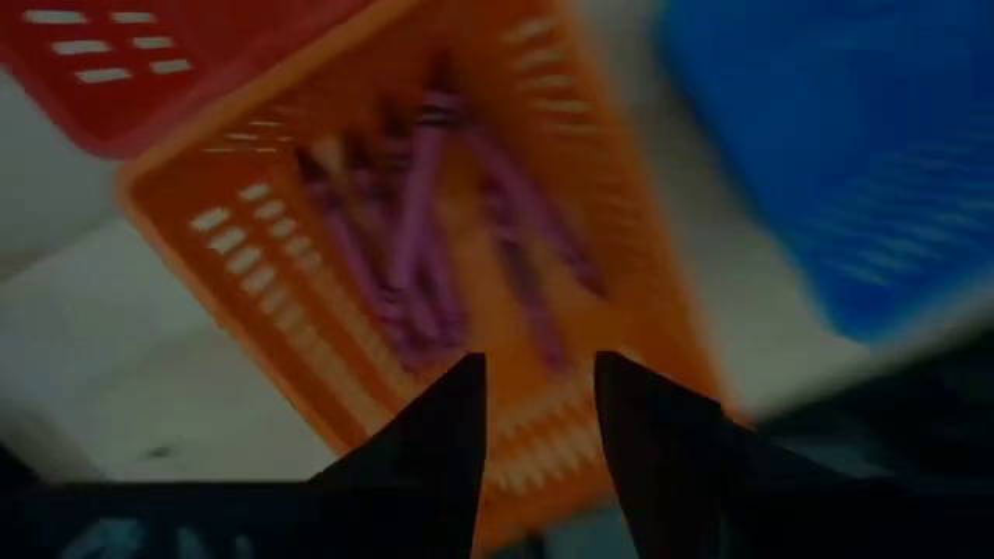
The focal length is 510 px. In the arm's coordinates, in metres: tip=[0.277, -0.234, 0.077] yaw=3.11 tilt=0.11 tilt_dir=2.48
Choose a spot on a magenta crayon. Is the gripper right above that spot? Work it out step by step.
Magenta crayon: pixel (502, 219)
Where the gripper would land: (509, 248)
Error right in the picture ~ -0.003 m
Error up in the picture ~ 0.011 m
Picture right, in the arm's axes = (cos(yaw), sin(yaw)) = (cos(3.11), sin(3.11)) = (-1.000, 0.032)
Picture up, in the arm's axes = (-sin(yaw), cos(yaw)) = (-0.032, -1.000)
Move = error right * picture right + error up * picture up = -0.003 * (-1.000, 0.032) + 0.011 * (-0.032, -1.000) = (0.003, -0.011) m
Target = tip + move = (0.277, -0.234) + (0.003, -0.011) = (0.280, -0.245) m
Length of the move = sqrt(0.003**2 + (-0.011)**2) = 0.011 m
Lined up (within 0.02 m)? 0.011 < 0.02, so yes
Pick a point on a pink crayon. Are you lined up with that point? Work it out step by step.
Pink crayon: pixel (326, 199)
Where the gripper would land: (509, 248)
Error right in the picture ~ -0.062 m
Error up in the picture ~ 0.020 m
Picture right, in the arm's axes = (cos(yaw), sin(yaw)) = (cos(3.11), sin(3.11)) = (-1.000, 0.032)
Picture up, in the arm's axes = (-sin(yaw), cos(yaw)) = (-0.032, -1.000)
Move = error right * picture right + error up * picture up = -0.062 * (-1.000, 0.032) + 0.020 * (-0.032, -1.000) = (0.061, -0.022) m
Target = tip + move = (0.277, -0.234) + (0.061, -0.022) = (0.338, -0.256) m
Length of the move = sqrt(0.061**2 + (-0.022)**2) = 0.065 m
Lined up (within 0.02 m)? 0.065 >= 0.02, so no
